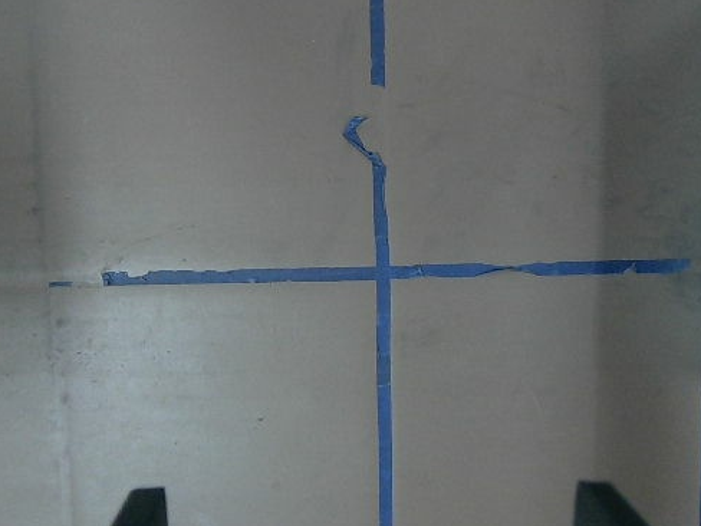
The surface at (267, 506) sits 51.1 cm from the camera.
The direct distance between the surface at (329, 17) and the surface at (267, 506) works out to 36.8 cm.
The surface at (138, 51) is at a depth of 47.4 cm.
